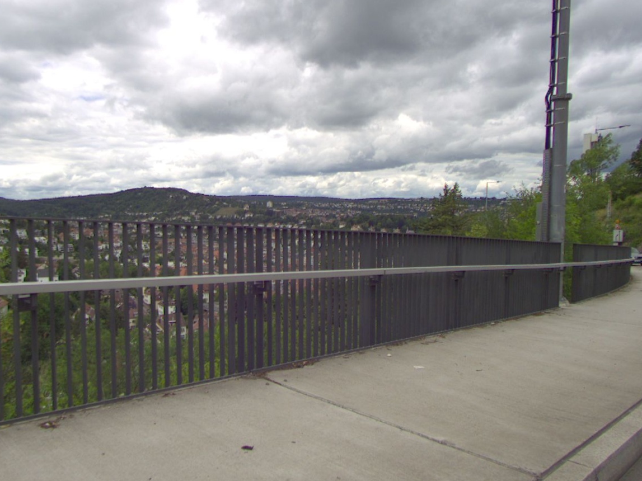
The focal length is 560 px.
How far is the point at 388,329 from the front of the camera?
6.70 meters

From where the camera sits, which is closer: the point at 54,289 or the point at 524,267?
the point at 54,289

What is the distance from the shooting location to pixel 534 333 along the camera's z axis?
8.22 m

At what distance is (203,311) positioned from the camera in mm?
4620

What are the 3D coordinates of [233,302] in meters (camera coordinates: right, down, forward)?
(-0.77, 0.53, 4.83)

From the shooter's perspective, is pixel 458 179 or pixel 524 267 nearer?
pixel 524 267

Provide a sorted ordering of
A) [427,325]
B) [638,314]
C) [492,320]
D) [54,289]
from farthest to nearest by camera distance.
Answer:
[638,314] → [492,320] → [427,325] → [54,289]

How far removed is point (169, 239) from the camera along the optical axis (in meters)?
4.24

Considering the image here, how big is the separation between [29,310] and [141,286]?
792 millimetres

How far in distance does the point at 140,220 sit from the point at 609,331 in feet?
24.7

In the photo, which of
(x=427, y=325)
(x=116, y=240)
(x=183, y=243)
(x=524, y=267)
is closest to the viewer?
(x=116, y=240)

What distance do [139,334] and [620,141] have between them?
103 feet

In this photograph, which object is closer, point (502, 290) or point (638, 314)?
point (502, 290)

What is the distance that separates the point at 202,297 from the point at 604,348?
5421 mm

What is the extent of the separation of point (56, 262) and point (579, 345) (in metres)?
6.52

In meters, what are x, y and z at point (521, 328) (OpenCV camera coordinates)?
(2.86, 1.24, 8.59)

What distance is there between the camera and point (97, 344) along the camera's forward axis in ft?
117

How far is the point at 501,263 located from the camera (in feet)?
29.5

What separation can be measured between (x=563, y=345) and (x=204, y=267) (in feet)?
16.7

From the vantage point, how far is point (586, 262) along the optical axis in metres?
13.0

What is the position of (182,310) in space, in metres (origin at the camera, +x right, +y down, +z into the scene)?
(-1.11, 0.54, 4.35)

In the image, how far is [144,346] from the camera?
1413 inches

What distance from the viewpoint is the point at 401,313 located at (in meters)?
7.07
